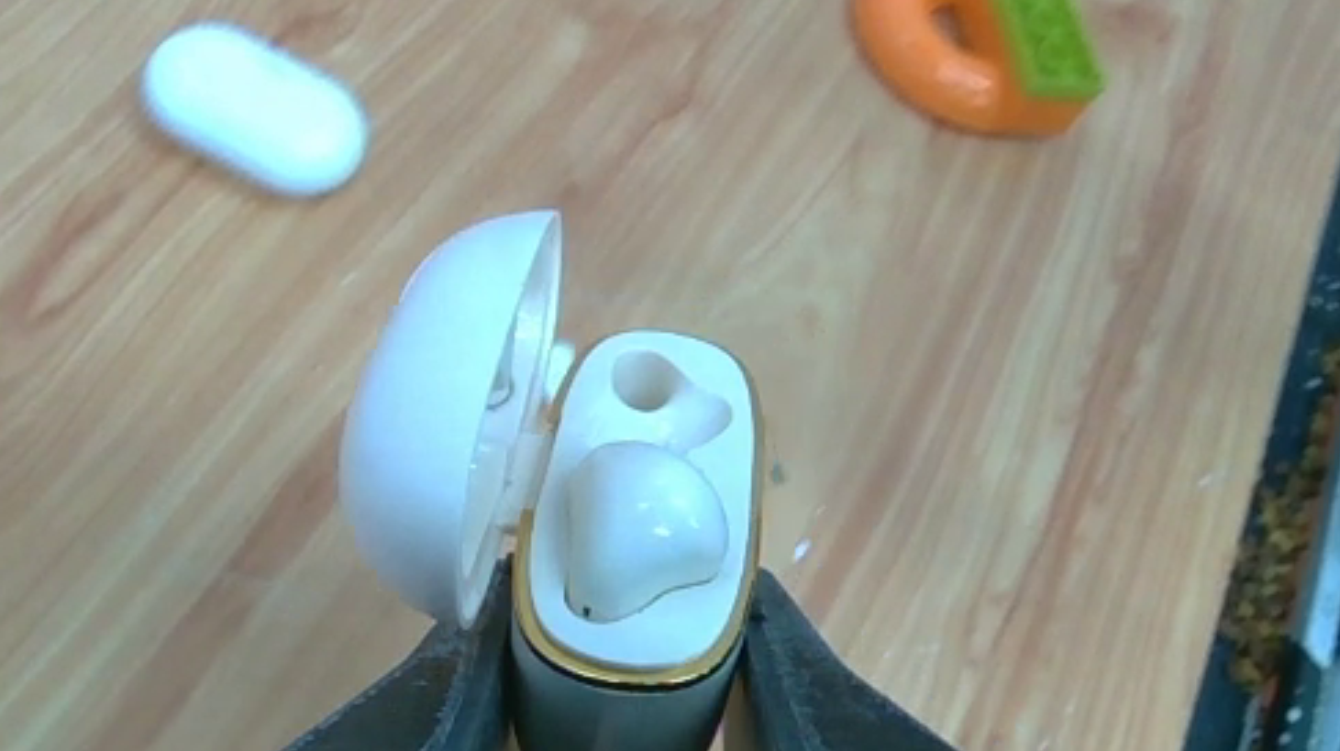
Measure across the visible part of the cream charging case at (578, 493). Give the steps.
Physical span ≈ 4.7 cm
Opposite edges: (411, 283), (727, 681)
Apparent span = √((727 − 411)² + (681 − 283)²) = 508 px
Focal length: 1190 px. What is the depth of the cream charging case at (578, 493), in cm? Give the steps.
Depth = focal length × physical span ÷ apparent span = 1190 × 4.7 ÷ 508 = 11.0 cm
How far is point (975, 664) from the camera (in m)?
0.366
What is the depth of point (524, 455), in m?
0.120
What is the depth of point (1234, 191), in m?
0.497
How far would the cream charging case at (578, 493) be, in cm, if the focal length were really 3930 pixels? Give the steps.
Depth = focal length × physical span ÷ apparent span = 3930 × 4.7 ÷ 508 = 36.4 cm
